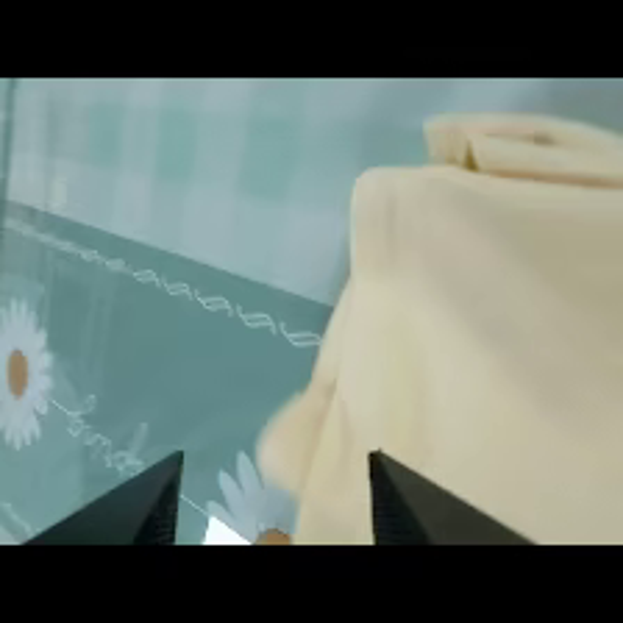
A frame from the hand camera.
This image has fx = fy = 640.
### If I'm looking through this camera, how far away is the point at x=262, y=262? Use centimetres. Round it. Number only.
33

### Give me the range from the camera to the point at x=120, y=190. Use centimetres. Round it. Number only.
43

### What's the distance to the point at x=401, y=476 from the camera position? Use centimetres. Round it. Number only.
17

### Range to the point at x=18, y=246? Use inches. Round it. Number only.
22

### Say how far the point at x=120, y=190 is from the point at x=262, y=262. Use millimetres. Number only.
156

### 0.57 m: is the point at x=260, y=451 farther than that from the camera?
no

